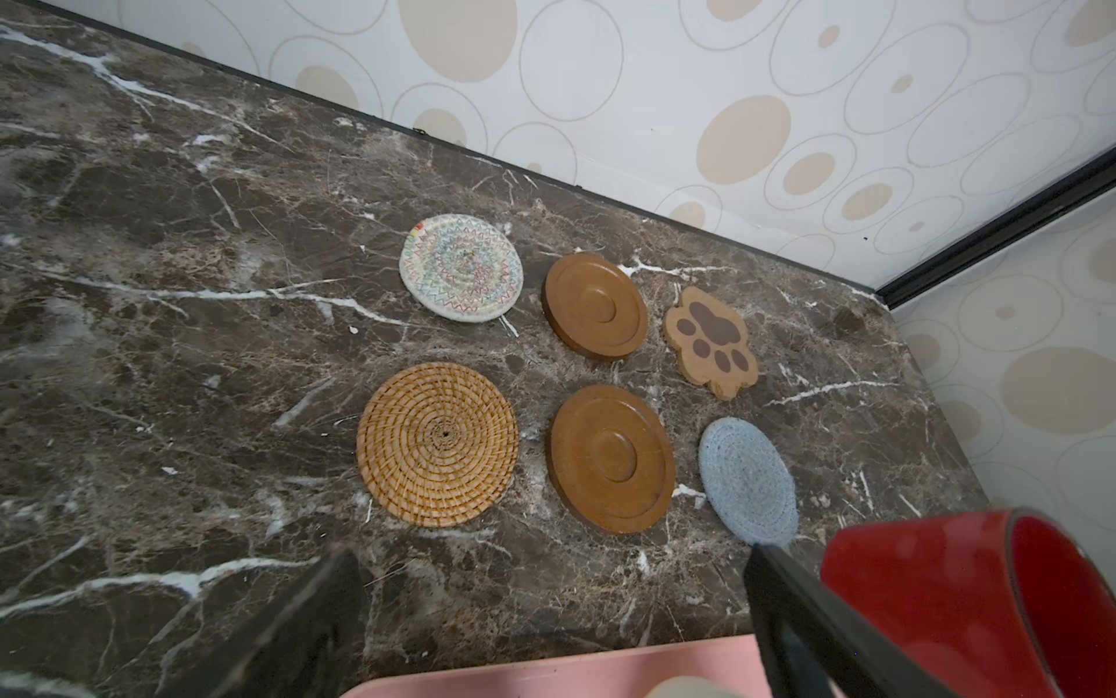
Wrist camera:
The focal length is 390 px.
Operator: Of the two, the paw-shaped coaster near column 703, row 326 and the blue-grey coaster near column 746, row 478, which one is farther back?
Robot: the paw-shaped coaster
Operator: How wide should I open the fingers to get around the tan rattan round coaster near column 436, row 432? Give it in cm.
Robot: around 10.4 centimeters
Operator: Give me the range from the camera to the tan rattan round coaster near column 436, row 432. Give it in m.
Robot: around 0.268 meters
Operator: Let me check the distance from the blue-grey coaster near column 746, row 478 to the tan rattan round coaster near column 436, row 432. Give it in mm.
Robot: around 271 millimeters
